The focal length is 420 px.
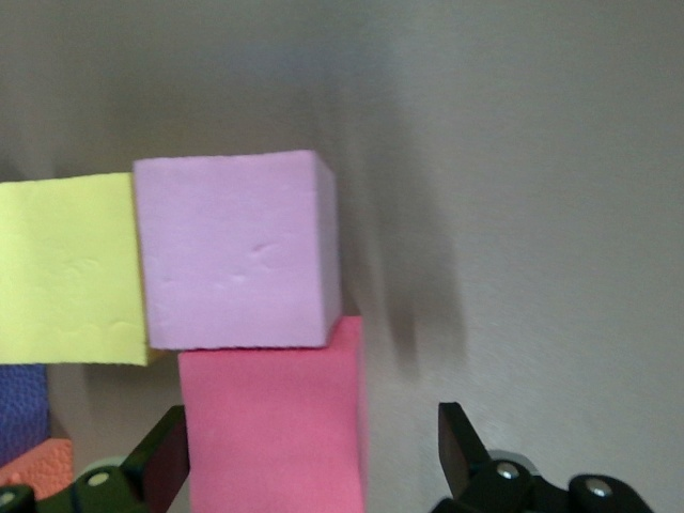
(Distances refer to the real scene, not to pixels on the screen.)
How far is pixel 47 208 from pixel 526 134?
0.615 ft

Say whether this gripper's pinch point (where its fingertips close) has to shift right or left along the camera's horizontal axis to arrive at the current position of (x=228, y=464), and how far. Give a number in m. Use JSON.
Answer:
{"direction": "left", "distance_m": 0.028}

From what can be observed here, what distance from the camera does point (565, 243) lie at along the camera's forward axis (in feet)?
0.593

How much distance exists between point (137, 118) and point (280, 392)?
0.486ft

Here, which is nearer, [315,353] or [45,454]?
[315,353]

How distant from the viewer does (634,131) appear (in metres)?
0.176

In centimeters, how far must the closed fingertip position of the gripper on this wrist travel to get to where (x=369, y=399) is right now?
3.7

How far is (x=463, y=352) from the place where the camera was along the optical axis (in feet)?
0.615

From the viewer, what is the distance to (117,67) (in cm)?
19.4

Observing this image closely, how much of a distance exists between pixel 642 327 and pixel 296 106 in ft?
0.599

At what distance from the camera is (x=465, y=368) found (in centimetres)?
18.8

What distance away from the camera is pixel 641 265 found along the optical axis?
0.178 m

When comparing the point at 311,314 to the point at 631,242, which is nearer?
the point at 311,314

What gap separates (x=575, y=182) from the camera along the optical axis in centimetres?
17.9

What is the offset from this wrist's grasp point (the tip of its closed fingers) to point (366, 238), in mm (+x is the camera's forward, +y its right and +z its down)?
(25, 21, -69)

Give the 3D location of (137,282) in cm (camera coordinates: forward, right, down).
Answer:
(13.6, -6.8, 0.8)

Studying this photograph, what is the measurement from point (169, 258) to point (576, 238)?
0.165 metres

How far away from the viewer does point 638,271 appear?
179 millimetres

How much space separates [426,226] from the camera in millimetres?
186

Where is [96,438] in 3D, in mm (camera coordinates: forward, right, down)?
(206, -125, 91)

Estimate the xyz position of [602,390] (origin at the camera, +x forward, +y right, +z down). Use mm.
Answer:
(183, 115, 59)

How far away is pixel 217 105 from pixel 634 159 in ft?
0.611

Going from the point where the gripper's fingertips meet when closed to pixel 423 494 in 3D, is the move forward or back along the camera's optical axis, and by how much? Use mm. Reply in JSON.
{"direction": "forward", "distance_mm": 29}

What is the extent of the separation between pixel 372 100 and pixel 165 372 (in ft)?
0.531

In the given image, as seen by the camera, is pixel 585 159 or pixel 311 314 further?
pixel 585 159
